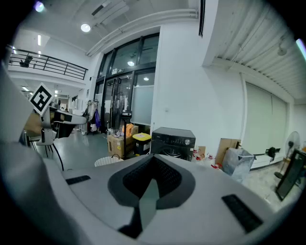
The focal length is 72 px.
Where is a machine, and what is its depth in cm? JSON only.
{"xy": [172, 140], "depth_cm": 89.5}
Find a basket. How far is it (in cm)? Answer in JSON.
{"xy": [109, 161], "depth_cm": 91.0}
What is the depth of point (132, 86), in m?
2.28
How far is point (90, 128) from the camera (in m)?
2.65
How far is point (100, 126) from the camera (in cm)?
283.2
